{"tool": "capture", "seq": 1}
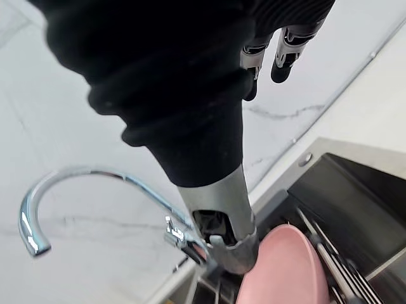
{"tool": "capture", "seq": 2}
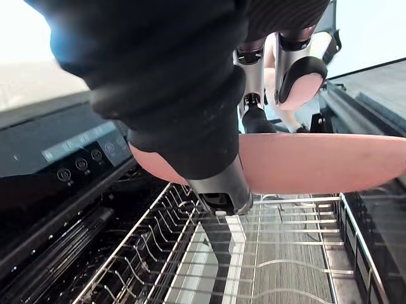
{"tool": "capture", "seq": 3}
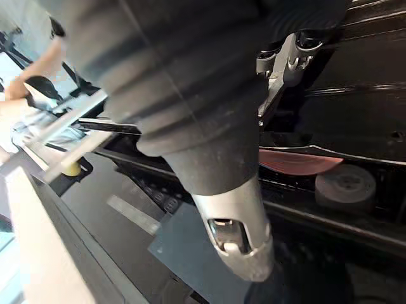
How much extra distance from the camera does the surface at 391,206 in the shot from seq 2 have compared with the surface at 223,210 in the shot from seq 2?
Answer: 7.6 centimeters, approximately.
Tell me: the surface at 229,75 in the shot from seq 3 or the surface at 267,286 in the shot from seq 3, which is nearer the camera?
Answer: The surface at 229,75 in the shot from seq 3, I think.
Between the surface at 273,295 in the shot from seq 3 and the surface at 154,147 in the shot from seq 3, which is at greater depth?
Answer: the surface at 273,295 in the shot from seq 3
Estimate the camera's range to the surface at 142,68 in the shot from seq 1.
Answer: Approximately 4.2 centimeters.
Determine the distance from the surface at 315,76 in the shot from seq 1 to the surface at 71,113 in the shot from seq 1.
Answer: ~56.0 centimeters
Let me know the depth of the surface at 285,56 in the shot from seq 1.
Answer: Somewhere near 16.4 centimeters.
